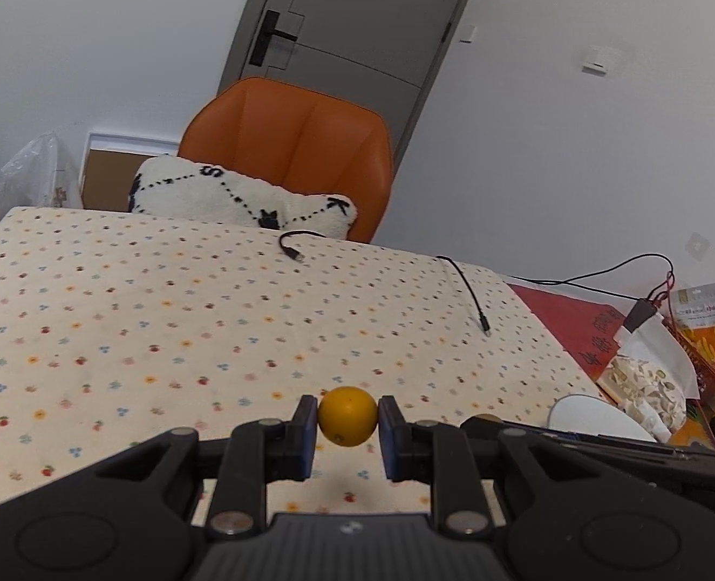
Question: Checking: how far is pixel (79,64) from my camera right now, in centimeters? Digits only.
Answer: 107.3

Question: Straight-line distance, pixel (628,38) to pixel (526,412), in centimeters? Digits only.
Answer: 116.4

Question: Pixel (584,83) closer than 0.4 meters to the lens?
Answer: No.

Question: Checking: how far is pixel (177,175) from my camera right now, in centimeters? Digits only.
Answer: 72.9

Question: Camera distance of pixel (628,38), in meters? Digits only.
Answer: 0.799

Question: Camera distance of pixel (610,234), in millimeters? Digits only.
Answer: 906

